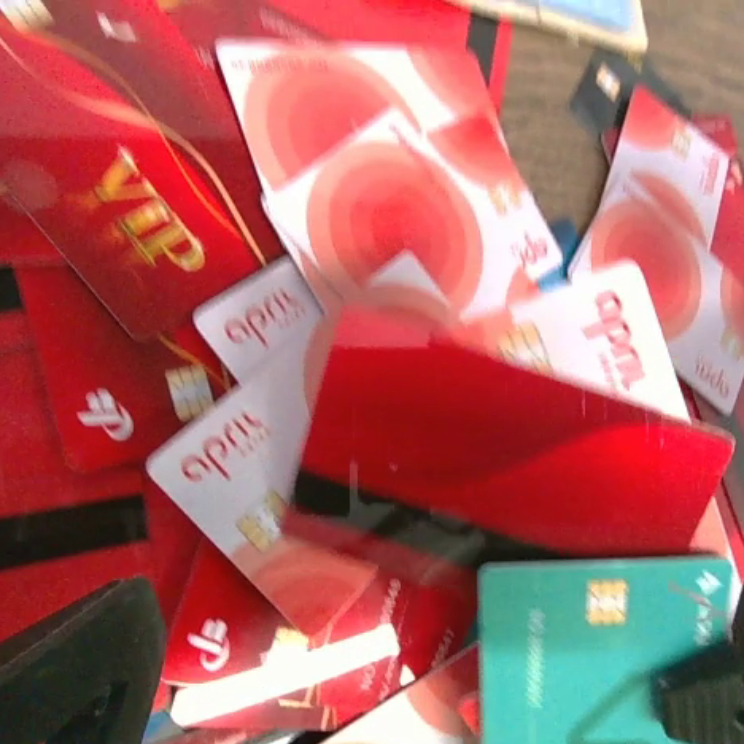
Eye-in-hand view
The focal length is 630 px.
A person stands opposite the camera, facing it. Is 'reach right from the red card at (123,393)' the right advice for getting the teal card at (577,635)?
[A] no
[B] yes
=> A
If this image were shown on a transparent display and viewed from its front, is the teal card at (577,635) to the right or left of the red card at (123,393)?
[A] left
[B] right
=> B
